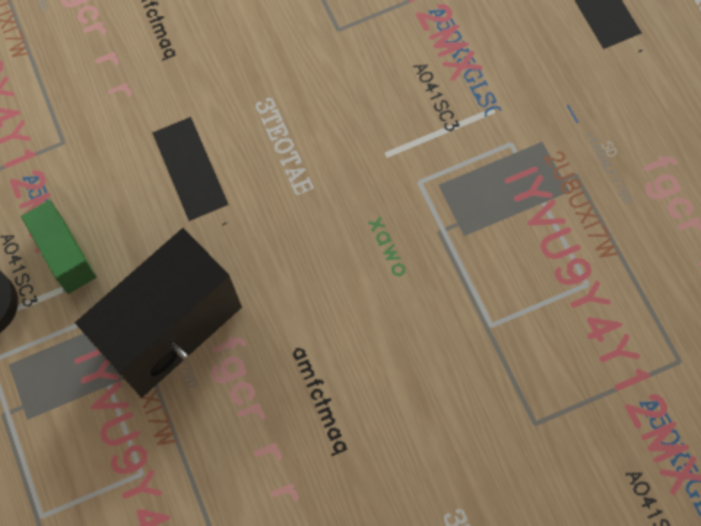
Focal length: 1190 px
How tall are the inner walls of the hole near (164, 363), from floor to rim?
3 mm

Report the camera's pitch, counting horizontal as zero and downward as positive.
70 deg

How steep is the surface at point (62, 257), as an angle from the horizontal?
0 deg

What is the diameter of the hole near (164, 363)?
28 mm

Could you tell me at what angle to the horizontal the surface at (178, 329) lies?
89 deg

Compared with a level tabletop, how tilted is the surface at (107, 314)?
0 deg

